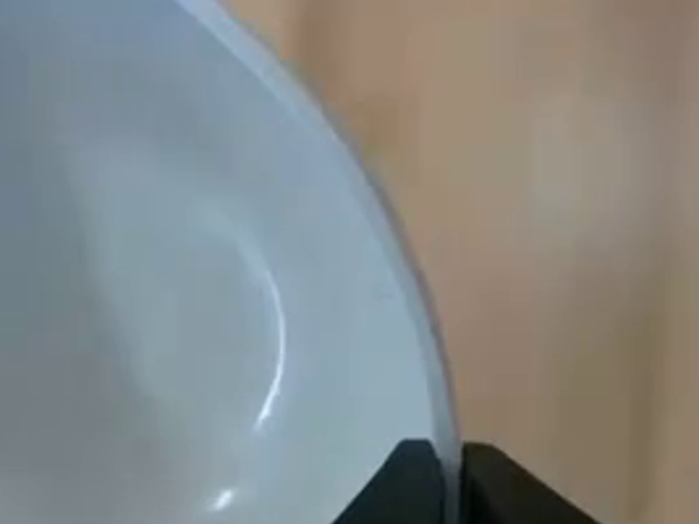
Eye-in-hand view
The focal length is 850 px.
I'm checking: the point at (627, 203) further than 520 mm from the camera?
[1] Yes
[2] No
[2]
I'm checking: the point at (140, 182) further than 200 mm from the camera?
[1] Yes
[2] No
[2]
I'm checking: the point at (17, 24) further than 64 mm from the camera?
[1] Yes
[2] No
[1]
